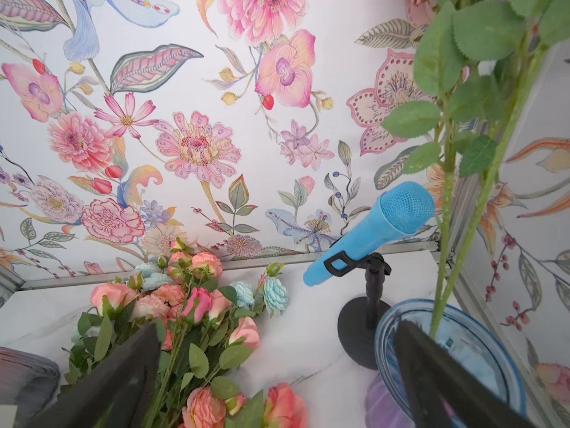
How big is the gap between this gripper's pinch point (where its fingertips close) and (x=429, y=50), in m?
0.200

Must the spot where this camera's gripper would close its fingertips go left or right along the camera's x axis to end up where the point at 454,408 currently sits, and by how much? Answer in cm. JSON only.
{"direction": "right", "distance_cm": 5.1}

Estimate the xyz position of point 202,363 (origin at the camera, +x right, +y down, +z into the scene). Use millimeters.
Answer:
(-131, 219, 380)

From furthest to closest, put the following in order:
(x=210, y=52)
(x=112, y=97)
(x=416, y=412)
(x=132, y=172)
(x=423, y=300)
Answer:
1. (x=132, y=172)
2. (x=112, y=97)
3. (x=210, y=52)
4. (x=423, y=300)
5. (x=416, y=412)

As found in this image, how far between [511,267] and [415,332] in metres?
0.460

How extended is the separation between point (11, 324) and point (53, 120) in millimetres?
541

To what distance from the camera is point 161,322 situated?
0.416 m

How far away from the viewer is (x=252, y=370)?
423 mm

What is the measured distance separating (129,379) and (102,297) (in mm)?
443

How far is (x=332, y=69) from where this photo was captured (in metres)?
0.347

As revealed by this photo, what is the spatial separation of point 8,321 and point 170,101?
2.331ft

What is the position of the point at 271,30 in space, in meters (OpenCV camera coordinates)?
(-0.018, -0.234, 0.317)

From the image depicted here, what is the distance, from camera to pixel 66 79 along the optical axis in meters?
0.352

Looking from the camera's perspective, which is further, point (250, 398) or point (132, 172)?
point (132, 172)

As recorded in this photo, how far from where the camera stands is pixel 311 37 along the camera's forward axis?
32.3 cm

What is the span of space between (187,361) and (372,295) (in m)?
0.314

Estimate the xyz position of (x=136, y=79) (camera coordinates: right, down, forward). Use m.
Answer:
(-0.229, -0.193, 0.353)

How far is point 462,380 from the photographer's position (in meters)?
0.069

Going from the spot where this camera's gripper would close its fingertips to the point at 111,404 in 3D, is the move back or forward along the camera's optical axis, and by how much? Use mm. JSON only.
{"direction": "back", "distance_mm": 27}

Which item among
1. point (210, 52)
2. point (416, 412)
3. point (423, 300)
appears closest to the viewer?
point (416, 412)

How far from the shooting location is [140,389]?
0.084 metres

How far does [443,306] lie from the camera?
22.3cm

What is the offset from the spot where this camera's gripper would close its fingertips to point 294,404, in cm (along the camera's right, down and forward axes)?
(1.6, 20.2, 24.9)

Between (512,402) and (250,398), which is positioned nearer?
(512,402)

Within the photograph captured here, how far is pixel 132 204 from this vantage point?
1.662ft

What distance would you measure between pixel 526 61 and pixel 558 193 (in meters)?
0.270

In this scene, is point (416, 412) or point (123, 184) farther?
point (123, 184)
